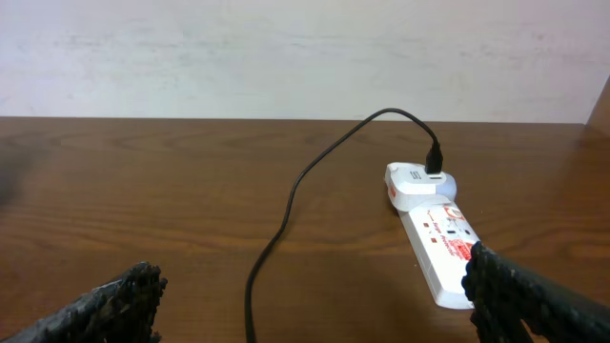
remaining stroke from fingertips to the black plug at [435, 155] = 0.245 m
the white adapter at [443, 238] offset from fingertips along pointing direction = 0.180 m
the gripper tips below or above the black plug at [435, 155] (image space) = Below
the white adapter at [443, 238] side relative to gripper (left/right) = Right
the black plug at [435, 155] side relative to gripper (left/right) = Right
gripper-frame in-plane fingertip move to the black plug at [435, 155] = Right: 0.145 m and down: 0.056 m
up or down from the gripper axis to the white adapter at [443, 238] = Down
